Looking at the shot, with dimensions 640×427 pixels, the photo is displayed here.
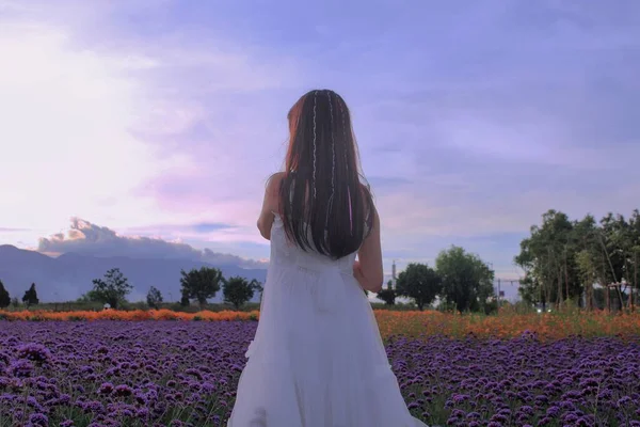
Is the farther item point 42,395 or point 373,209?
point 42,395

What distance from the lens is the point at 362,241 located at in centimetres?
345

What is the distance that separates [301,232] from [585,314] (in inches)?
629

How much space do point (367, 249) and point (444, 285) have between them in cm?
5244

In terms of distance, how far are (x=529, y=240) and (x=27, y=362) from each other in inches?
2955

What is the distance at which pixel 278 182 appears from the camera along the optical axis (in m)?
3.42

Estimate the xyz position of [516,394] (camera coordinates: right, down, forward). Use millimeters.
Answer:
(1755, 1612, 5918)

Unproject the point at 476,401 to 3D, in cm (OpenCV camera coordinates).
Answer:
(147, 178, 626)

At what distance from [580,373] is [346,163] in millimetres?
4239

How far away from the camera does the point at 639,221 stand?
163 feet

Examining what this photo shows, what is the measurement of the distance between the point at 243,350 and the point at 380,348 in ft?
19.0

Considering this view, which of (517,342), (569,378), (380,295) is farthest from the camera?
(380,295)

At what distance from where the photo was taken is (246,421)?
317 cm

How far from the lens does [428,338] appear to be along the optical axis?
39.6 ft

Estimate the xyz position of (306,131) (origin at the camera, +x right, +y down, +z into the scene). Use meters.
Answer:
(-0.07, -0.42, 3.43)

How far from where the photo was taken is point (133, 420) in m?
5.05

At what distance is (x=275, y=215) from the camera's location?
3.45m

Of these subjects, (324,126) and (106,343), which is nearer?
(324,126)

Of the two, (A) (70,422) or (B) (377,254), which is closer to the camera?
(B) (377,254)

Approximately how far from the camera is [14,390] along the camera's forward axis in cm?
493

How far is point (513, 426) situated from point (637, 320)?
10.1 m

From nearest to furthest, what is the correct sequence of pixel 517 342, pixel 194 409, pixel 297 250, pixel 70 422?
pixel 297 250 → pixel 70 422 → pixel 194 409 → pixel 517 342

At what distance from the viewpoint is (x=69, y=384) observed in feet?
16.4
